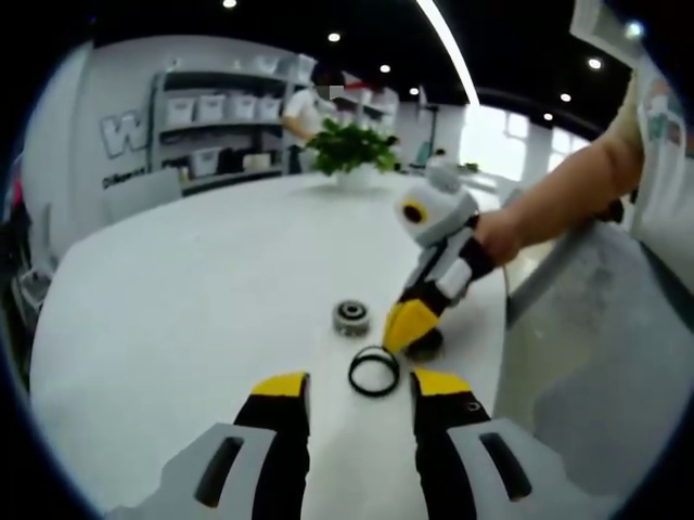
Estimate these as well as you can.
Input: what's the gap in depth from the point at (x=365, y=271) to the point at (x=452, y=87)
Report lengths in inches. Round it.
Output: Approximately 125 inches.
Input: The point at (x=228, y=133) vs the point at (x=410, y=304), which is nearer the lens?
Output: The point at (x=410, y=304).
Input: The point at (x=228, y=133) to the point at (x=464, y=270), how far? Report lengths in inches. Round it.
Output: Approximately 108 inches.
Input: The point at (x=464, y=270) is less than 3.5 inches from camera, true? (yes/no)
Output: No.
